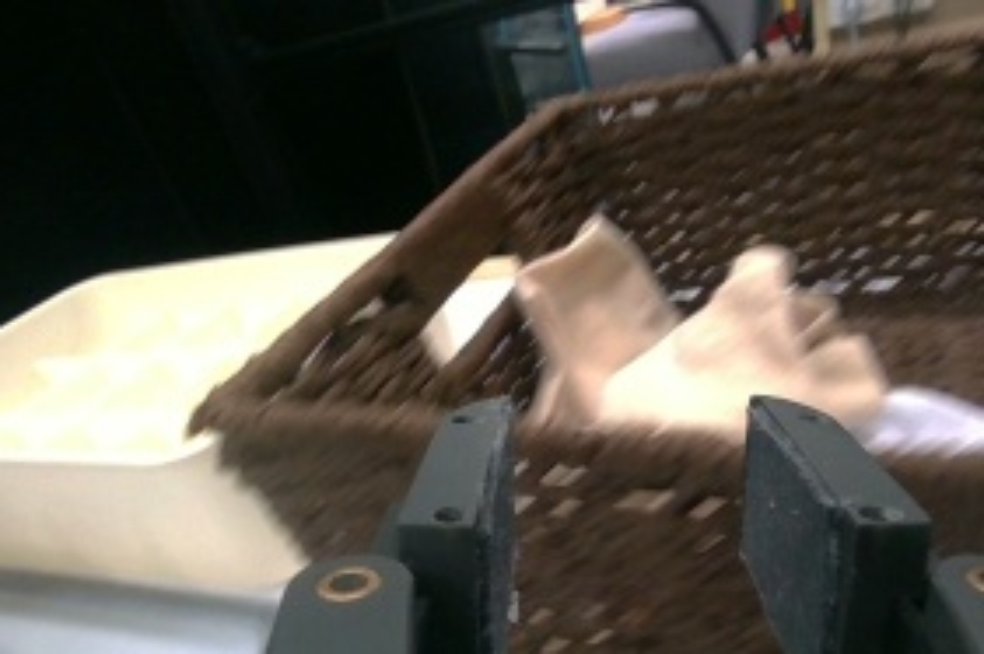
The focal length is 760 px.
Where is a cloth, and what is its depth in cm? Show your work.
Pixel: (649, 372)
Opposite edges: (531, 318), (866, 344)
Apparent size = sqrt((866 - 531)^2 + (344 - 318)^2) = 336 px
True size: about 12.1 cm
Distance from the camera = focal length * true size / apparent size = 760 * 12.1 / 336 = 27.4 cm
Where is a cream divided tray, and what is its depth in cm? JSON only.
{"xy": [22, 459], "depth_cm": 30.0}
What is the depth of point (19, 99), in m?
1.126
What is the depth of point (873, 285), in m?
0.366
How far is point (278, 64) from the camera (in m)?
1.403
